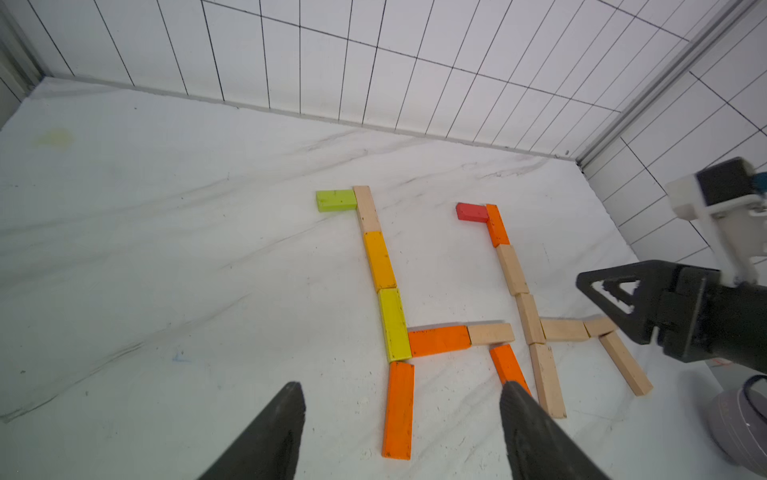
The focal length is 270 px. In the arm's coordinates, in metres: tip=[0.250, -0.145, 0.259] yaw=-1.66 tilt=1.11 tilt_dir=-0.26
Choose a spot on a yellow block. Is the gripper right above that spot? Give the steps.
Yellow block: pixel (392, 315)
Spot straight below the gripper: (322, 428)
Error right in the image ≈ 0.072 m
Error up in the image ≈ 0.117 m
Image right, in the arm's axes = (cos(yaw), sin(yaw)) = (cos(-1.66), sin(-1.66)) = (-0.089, -0.996)
Image up, in the arm's axes = (-sin(yaw), cos(yaw)) = (0.996, -0.089)
Move = error right × image right + error up × image up = 0.072 × (-0.089, -0.996) + 0.117 × (0.996, -0.089) = (0.110, -0.082) m
Goal = tip + move = (0.250, -0.145) + (0.110, -0.082) = (0.360, -0.227) m
Distance to move = √(0.110² + (-0.082)²) = 0.137 m
Lined up (within 0.02 m)? 0.137 ≥ 0.02, so no
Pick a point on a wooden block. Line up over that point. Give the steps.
Wooden block: pixel (398, 425)
Spot straight below the gripper: (322, 428)
Error right in the image ≈ 0.079 m
Error up in the image ≈ 0.003 m
Image right, in the arm's axes = (cos(yaw), sin(yaw)) = (cos(-1.66), sin(-1.66)) = (-0.089, -0.996)
Image up, in the arm's axes = (-sin(yaw), cos(yaw)) = (0.996, -0.089)
Move = error right × image right + error up × image up = 0.079 × (-0.089, -0.996) + 0.003 × (0.996, -0.089) = (-0.004, -0.079) m
Goal = tip + move = (0.250, -0.145) + (-0.004, -0.079) = (0.246, -0.224) m
Distance to move = √((-0.004)² + (-0.079)²) = 0.079 m
Lined up to begin with (within 0.02 m)? 0.079 ≥ 0.02, so no
